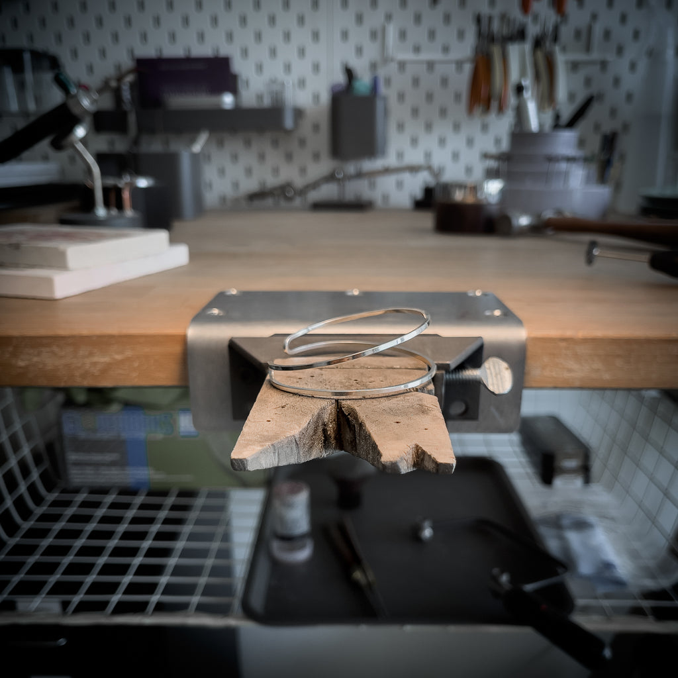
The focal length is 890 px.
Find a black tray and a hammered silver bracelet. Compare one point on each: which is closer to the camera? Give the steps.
Black tray: pixel (405, 557), depth ~ 67.8 cm
Hammered silver bracelet: pixel (354, 357), depth ~ 33.7 cm
Compare the depths: 33.7 < 67.8
Answer: hammered silver bracelet
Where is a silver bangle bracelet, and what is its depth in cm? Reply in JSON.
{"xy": [362, 392], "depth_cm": 32.3}
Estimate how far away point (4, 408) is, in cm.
79.1
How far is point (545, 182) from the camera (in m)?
0.864
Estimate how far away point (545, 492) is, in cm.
82.2
